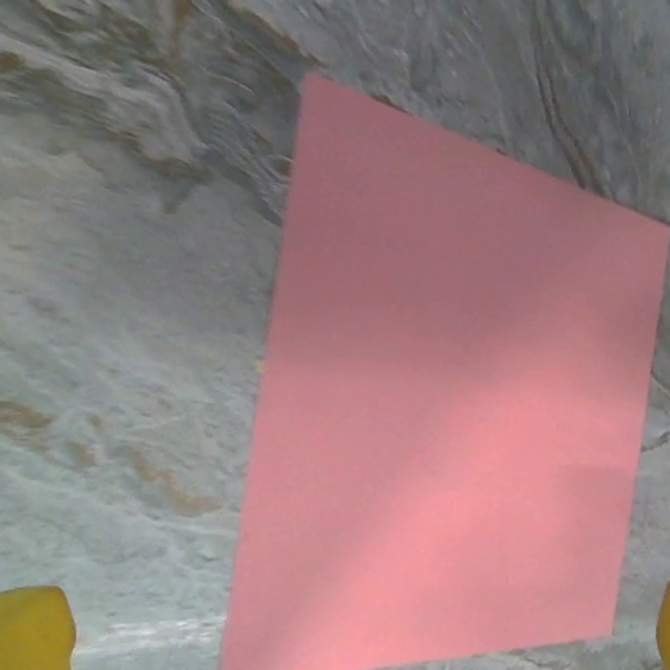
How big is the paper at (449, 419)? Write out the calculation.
True size ≈ 19.6 cm
Edge pixels: (414, 661), (488, 150)
Apparent size = √((488 − 414)² + (661 − 150)²) = 516 px
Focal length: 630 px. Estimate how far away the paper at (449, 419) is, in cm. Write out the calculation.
Distance = focal length × true size / apparent size = 630 × 19.6 / 516 = 23.9 cm
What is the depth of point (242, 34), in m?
0.185
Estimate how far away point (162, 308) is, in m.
0.179
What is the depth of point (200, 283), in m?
0.184
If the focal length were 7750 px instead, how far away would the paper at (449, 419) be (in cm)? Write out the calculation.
Distance = focal length × true size / apparent size = 7750 × 19.6 / 516 = 294.4 cm
